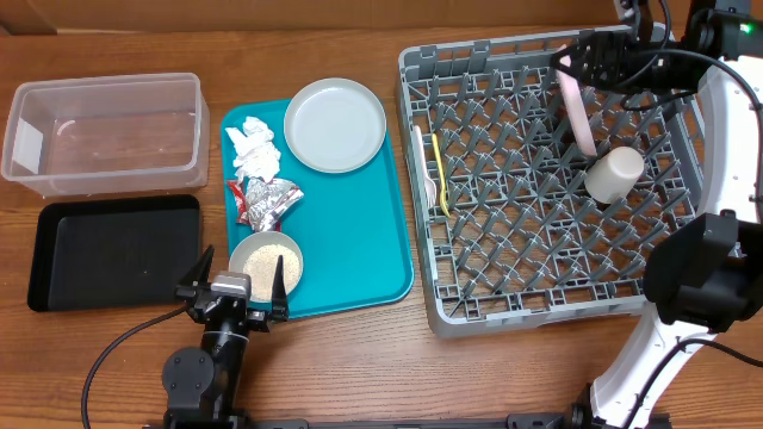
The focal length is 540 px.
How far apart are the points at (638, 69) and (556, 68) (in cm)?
10.4
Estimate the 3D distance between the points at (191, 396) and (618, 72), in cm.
62.0
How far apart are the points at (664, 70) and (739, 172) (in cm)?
20.9
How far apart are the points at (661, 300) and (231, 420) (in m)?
0.490
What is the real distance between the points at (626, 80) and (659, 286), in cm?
28.8
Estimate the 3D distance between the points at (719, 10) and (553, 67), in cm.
19.6
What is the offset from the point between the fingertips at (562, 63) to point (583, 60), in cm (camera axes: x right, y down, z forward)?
3.4, -0.8, 1.1
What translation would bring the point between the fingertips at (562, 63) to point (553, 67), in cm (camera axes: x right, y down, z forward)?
-2.1, 1.3, -3.0
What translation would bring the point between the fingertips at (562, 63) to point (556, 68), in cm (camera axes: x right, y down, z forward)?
-1.9, 1.6, -3.3
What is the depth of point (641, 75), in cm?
67.3
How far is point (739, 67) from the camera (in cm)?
53.2
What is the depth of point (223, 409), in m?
0.664
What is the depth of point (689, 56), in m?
0.585
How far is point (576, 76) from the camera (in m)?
0.705
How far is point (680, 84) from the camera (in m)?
0.651
